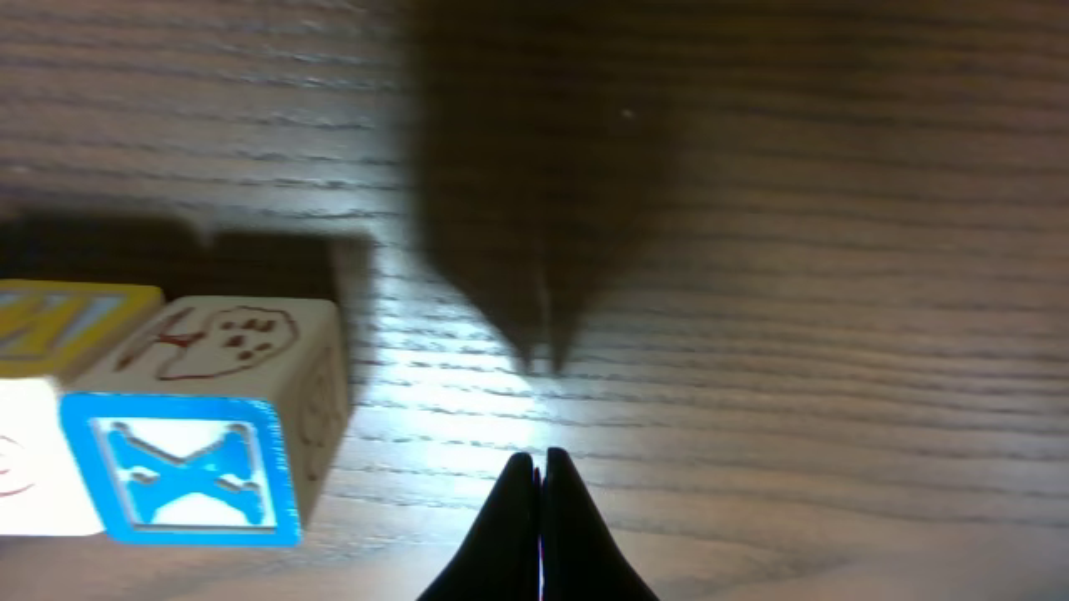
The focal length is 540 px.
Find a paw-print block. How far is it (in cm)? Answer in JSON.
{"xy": [206, 414], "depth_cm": 7.5}
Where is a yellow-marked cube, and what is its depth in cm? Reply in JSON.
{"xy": [69, 319], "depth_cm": 8.7}
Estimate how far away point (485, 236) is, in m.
0.096
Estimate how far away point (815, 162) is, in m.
0.092
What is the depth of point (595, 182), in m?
0.092
